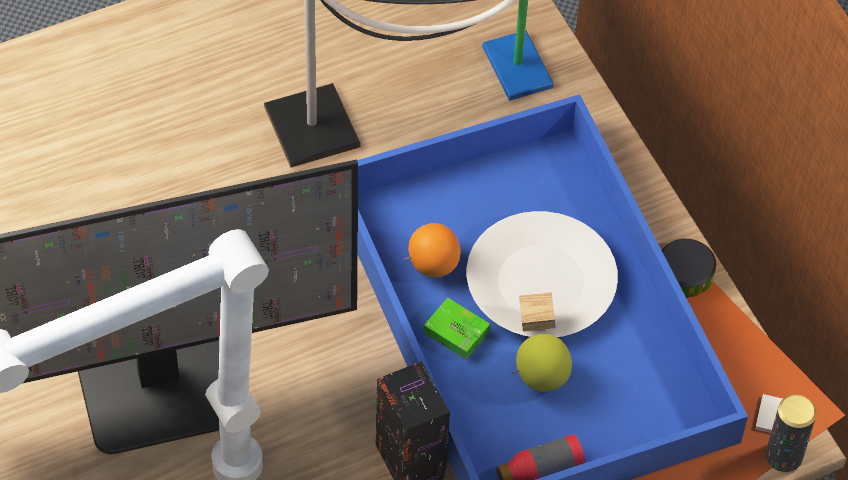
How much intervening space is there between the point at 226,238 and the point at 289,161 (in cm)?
71.8

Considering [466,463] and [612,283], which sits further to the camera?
[612,283]

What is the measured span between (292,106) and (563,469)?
75.3 centimetres

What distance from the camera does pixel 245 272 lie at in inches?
123.62

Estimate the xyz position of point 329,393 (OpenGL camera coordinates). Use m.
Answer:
(-0.135, -0.220, -3.654)

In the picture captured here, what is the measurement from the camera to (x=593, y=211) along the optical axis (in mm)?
3838

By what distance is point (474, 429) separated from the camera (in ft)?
11.88

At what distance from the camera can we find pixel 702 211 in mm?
4445

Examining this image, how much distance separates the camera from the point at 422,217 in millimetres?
3824

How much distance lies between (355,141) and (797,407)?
81.9 centimetres

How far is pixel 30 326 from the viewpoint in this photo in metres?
3.41

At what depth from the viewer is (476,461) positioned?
3593mm

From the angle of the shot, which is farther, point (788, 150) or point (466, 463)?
point (788, 150)

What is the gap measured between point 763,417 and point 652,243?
30.2cm

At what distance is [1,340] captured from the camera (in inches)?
124.53

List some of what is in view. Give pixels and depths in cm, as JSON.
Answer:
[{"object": "box", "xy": [412, 425], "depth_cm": 341.5}]

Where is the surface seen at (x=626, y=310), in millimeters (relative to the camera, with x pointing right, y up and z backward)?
(297, -103, -3741)

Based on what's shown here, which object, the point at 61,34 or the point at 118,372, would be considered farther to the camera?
the point at 61,34
